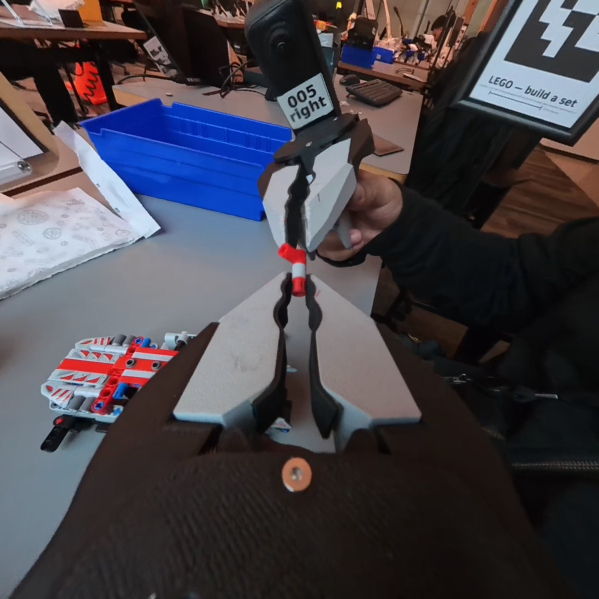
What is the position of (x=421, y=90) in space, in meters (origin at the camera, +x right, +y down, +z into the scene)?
(1.054, -1.808, 2.169)

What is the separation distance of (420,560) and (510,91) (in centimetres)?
76.7

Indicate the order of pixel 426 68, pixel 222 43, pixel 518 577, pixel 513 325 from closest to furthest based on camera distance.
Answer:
1. pixel 518 577
2. pixel 513 325
3. pixel 222 43
4. pixel 426 68

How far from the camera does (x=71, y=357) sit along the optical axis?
0.178 metres

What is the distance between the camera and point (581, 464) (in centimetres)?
19.7

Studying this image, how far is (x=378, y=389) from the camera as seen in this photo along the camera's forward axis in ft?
0.232

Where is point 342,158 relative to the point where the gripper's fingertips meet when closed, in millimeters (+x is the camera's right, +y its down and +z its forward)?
(28, -75, 9)

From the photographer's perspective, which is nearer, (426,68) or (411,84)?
(411,84)

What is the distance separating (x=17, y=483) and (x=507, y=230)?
9.376ft

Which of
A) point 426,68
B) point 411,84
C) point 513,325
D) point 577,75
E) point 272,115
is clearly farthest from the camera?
point 426,68

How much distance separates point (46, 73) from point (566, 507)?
2.788m

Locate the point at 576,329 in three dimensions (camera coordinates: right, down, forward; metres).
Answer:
(0.273, 0.029, 0.248)

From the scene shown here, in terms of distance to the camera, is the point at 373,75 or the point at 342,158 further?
the point at 373,75

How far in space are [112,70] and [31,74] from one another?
2.352 m

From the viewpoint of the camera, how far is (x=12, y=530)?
0.547ft

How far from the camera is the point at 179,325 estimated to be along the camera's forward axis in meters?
0.288

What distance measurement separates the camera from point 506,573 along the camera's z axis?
1.53 inches

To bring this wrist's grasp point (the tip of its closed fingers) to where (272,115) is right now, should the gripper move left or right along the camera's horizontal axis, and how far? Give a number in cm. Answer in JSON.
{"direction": "left", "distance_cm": 7.2}

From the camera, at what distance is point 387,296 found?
1354 millimetres

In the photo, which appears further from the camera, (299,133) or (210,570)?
(299,133)

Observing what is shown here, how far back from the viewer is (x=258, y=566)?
0.039 metres

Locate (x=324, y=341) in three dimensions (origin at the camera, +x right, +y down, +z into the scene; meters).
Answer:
(0.009, 0.014, 0.087)

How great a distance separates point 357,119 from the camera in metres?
0.204

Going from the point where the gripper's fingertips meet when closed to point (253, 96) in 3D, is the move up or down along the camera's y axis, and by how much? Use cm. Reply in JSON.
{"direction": "up", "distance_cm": 61.6}

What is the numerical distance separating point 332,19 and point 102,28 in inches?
190.55

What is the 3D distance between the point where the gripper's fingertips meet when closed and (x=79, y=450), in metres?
0.226

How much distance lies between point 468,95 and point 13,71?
2.241 m
